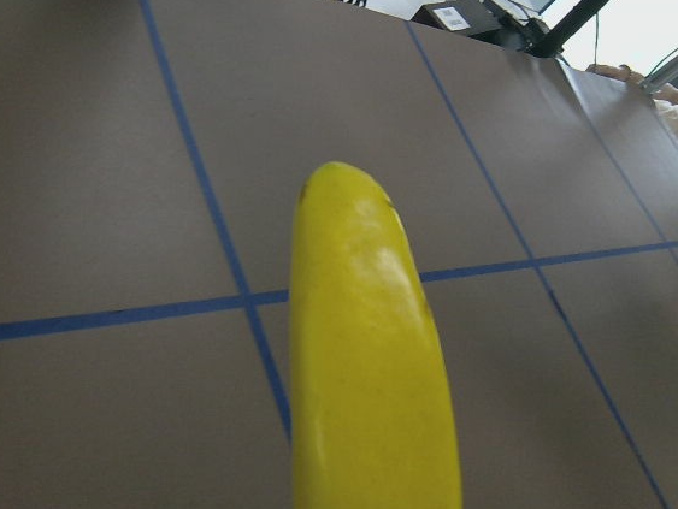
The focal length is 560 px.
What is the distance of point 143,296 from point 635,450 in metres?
0.447

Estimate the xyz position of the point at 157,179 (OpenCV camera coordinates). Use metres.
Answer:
(-0.120, -0.049, 0.368)

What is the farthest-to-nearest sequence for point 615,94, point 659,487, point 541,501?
point 615,94
point 659,487
point 541,501

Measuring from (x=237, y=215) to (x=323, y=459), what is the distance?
0.934ft

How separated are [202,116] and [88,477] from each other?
0.822ft

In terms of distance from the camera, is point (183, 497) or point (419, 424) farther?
point (183, 497)

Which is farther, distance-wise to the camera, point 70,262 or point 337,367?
point 70,262

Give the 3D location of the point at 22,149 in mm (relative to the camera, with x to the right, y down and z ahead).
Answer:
(-189, -63, 330)

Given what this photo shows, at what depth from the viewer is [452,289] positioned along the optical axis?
1.539ft

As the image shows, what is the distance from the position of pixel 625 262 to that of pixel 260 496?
492 millimetres

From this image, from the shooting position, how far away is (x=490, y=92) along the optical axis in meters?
0.627

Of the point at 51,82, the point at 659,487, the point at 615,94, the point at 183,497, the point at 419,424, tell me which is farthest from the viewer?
the point at 615,94

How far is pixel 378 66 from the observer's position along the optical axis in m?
0.540

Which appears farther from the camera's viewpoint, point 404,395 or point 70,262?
point 70,262

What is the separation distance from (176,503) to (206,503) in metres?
0.017

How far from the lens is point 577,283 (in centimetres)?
56.4

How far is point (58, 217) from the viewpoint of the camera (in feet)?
1.069

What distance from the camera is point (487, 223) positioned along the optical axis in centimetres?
52.8

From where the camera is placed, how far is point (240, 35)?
462 mm

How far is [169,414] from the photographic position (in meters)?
0.315

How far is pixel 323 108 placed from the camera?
0.476 m

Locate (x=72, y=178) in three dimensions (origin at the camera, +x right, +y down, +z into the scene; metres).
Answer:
(-0.163, -0.046, 0.339)

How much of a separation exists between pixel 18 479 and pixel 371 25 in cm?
48.6
